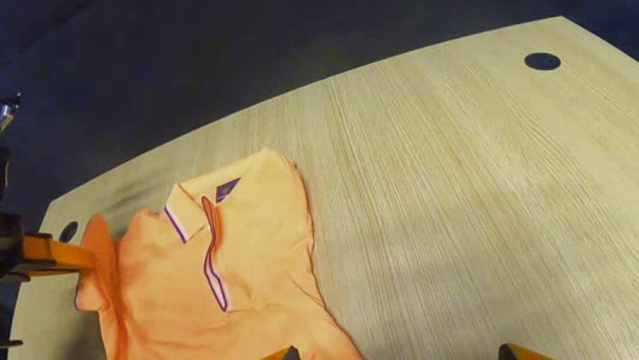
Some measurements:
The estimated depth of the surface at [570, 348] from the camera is 20.9 cm.
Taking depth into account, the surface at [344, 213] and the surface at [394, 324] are 14.1 cm apart.
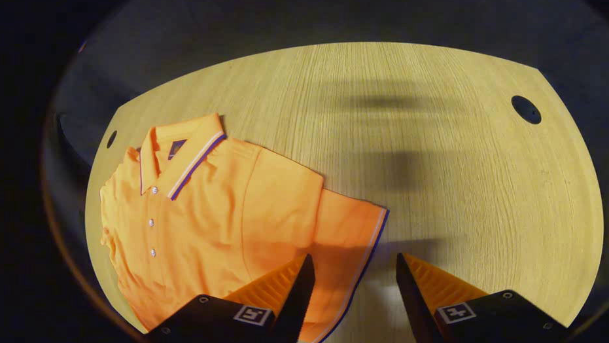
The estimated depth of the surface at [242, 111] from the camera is 23.0 cm.
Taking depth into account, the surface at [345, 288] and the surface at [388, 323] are 5.0 cm apart.
